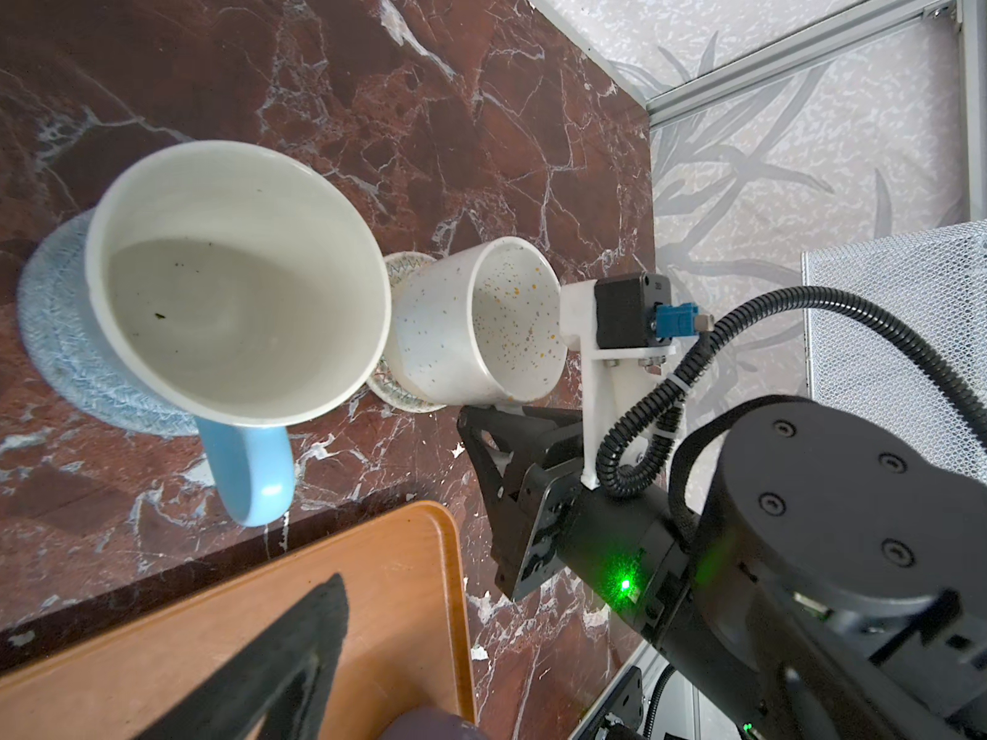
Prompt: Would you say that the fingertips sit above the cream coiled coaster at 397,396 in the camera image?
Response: no

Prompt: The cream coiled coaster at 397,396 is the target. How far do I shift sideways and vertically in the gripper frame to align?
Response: left: 3.8 inches, down: 2.2 inches

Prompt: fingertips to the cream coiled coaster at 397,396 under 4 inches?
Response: no

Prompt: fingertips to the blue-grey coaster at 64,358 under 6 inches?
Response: no

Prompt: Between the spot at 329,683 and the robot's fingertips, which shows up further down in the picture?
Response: the spot at 329,683

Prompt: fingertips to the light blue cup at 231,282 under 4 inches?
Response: no

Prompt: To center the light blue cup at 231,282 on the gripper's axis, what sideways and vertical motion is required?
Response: left: 6.2 inches, up: 1.2 inches

